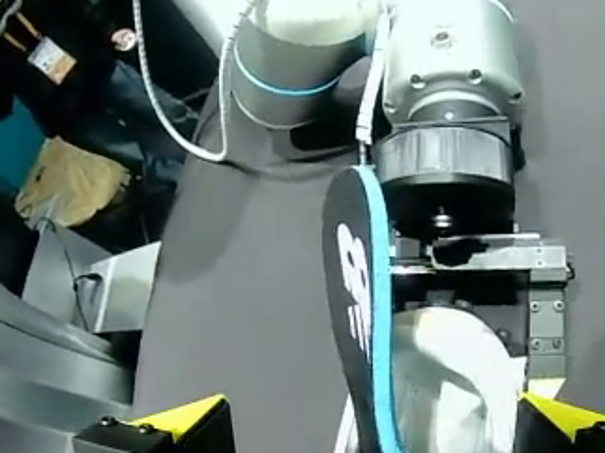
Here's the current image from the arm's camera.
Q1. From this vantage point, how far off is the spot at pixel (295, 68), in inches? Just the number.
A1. 11

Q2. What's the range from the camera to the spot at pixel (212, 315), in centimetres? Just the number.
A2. 38

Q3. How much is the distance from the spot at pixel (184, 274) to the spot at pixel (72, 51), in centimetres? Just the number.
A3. 124

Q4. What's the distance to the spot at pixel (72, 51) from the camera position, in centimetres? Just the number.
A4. 116

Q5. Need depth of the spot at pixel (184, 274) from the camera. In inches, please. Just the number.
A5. 17

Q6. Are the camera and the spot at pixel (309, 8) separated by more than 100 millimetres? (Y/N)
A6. Y

